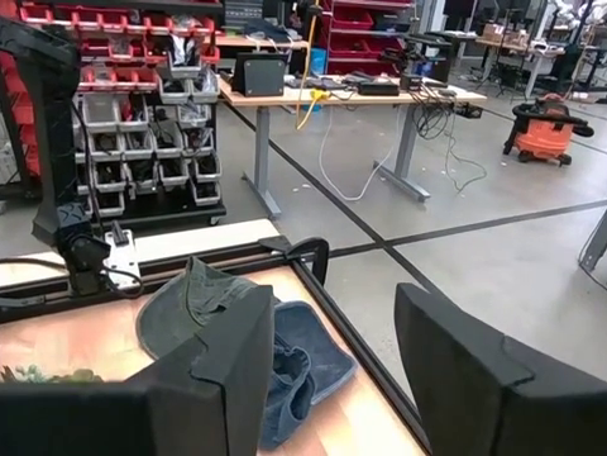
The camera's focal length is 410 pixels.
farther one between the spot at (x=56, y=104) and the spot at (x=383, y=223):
the spot at (x=383, y=223)
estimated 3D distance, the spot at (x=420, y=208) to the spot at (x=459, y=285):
93 cm
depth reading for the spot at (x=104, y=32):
199 cm
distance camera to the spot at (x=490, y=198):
338 cm
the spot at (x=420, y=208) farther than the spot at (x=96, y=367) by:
255 cm
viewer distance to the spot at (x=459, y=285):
231 cm
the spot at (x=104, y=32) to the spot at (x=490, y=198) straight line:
297 cm
